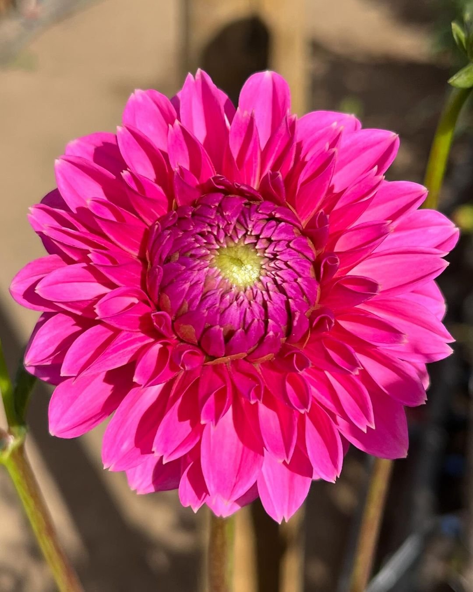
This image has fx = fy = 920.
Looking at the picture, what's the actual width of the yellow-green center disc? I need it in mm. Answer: 11mm
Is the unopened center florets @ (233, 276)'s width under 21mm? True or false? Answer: false
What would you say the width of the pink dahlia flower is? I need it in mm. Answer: 94mm
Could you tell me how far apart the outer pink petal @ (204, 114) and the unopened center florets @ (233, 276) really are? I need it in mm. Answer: 36mm
